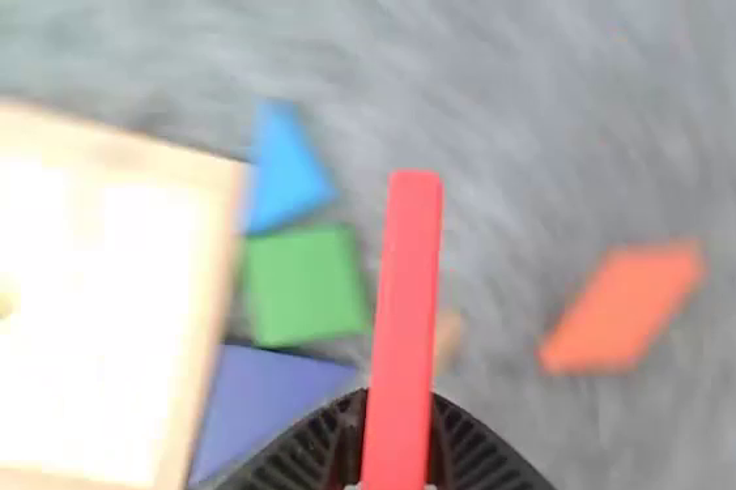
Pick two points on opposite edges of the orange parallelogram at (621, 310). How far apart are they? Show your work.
Physical size: about 6.4 cm
Endpoints: (573, 373), (674, 242)
Size in the image = sqrt((674 - 573)^2 + (373 - 242)^2) = 165 px
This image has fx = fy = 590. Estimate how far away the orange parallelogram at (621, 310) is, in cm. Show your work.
Distance from the camera = focal length * physical size / size in the image = 590 * 6.4 / 165 = 22.9 cm
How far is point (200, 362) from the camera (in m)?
0.192
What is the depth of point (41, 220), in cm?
18.5
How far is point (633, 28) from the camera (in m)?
0.223
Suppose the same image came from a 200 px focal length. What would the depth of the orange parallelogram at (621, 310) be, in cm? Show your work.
Distance from the camera = focal length * physical size / size in the image = 200 * 6.4 / 165 = 7.8 cm
